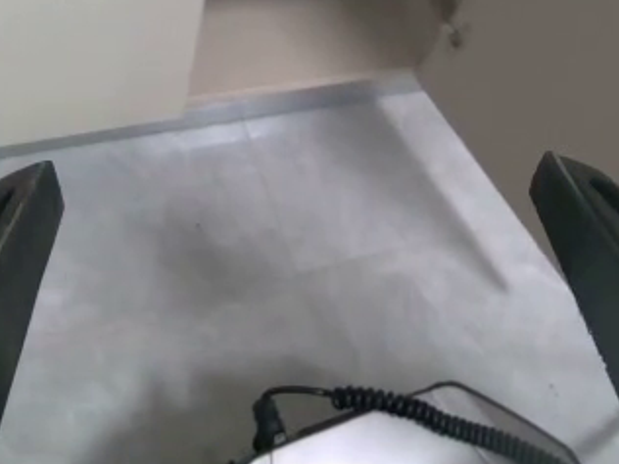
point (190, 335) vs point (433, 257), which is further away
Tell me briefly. That's point (433, 257).
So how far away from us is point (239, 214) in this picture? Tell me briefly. Somewhere near 92.8 centimetres.
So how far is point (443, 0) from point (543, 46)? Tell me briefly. About 17.4 centimetres apart.
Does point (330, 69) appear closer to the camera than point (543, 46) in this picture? no
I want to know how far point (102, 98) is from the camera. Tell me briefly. 75.6 centimetres from the camera.
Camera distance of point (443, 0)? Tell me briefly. 88.8 centimetres, roughly.
